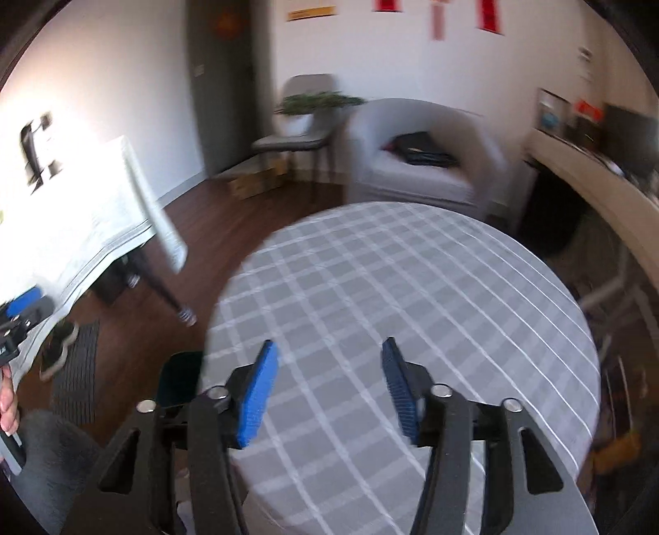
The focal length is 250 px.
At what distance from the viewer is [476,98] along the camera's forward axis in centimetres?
104.5

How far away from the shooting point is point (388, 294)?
271 millimetres

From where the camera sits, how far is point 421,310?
9.92 inches

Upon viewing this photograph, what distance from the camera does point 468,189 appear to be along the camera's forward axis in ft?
3.053

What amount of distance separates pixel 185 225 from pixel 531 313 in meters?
1.760

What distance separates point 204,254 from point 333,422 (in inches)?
48.95

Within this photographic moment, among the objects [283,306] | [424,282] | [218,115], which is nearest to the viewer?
[283,306]

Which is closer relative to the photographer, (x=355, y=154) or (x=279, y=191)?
(x=355, y=154)

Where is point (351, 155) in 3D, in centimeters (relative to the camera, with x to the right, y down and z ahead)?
(9.3, -51.4, 98.1)

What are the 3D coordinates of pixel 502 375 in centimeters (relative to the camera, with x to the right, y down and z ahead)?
(16.5, 9.4, 18.5)

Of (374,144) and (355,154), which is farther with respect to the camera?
(374,144)

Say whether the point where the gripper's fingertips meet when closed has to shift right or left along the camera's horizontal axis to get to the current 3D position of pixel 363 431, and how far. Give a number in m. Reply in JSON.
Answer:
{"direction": "right", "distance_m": 0.025}

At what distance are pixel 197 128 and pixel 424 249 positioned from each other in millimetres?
2385

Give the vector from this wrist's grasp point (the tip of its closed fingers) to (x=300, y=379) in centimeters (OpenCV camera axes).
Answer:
(-2.6, 5.0, 7.1)

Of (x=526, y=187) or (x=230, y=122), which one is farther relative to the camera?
(x=230, y=122)

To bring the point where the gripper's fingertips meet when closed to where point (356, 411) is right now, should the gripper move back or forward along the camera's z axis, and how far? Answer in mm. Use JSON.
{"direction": "forward", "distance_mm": 50}

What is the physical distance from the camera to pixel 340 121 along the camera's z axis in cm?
141.7

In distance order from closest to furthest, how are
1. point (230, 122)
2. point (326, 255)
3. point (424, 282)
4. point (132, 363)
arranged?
point (424, 282) < point (326, 255) < point (132, 363) < point (230, 122)

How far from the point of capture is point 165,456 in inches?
1.86

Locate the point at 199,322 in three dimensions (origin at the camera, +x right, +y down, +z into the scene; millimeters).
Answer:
(-506, 178, 881)

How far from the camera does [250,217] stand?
145.3cm

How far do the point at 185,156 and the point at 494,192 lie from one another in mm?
2321

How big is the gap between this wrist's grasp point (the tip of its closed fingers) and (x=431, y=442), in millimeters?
78

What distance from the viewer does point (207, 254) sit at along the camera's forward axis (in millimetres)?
1204

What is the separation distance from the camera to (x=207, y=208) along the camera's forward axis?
1.607m

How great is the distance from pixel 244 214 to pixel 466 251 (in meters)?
1.422

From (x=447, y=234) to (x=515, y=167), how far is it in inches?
58.01
